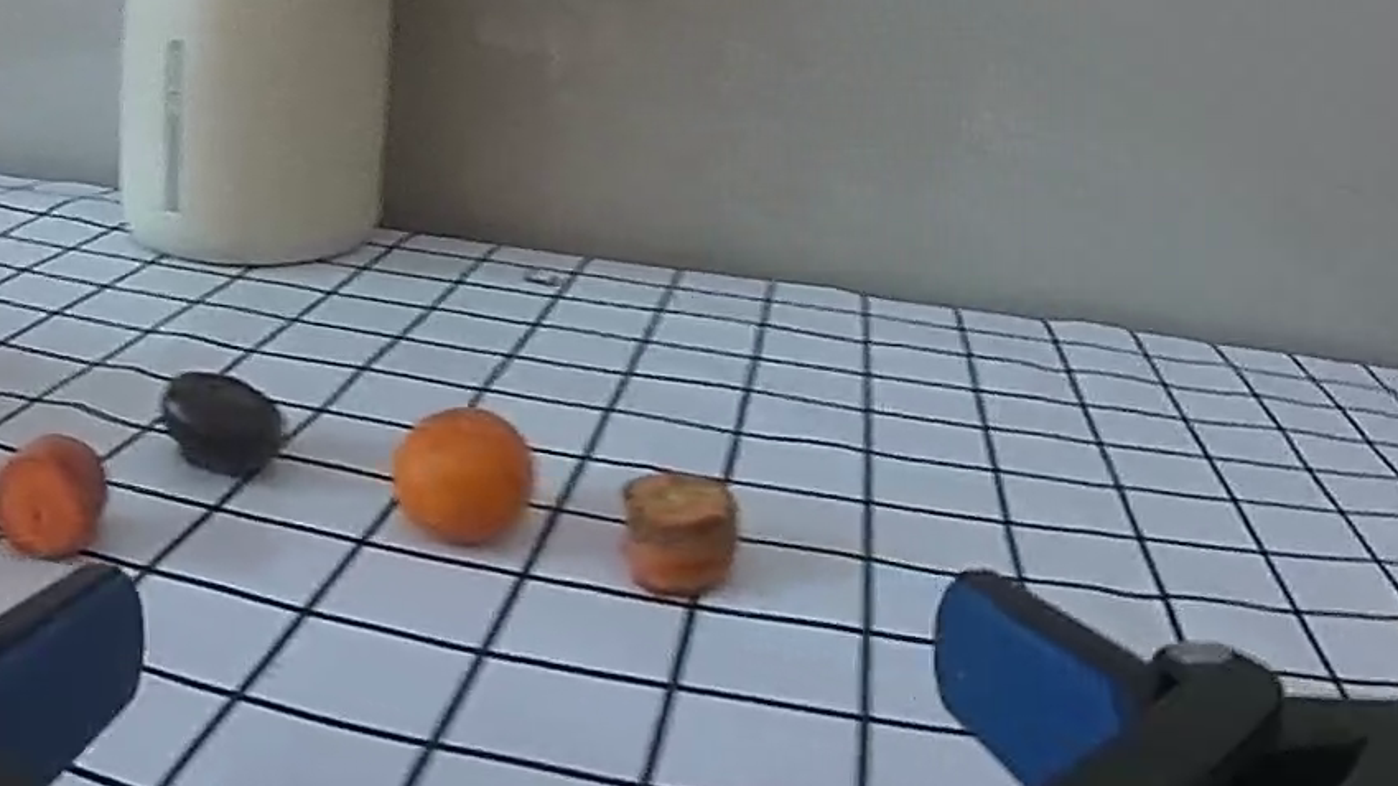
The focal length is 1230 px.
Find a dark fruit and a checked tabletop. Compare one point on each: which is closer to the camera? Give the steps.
Dark fruit: at (224, 422), depth: about 36.4 cm
Checked tabletop: at (1069, 488), depth: about 40.1 cm
Comparison: 36.4 < 40.1
Closer: dark fruit
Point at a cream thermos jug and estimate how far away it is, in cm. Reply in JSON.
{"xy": [262, 27], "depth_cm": 53.5}
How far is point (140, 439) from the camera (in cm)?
38.6
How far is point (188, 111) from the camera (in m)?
0.541
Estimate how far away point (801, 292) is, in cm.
59.3
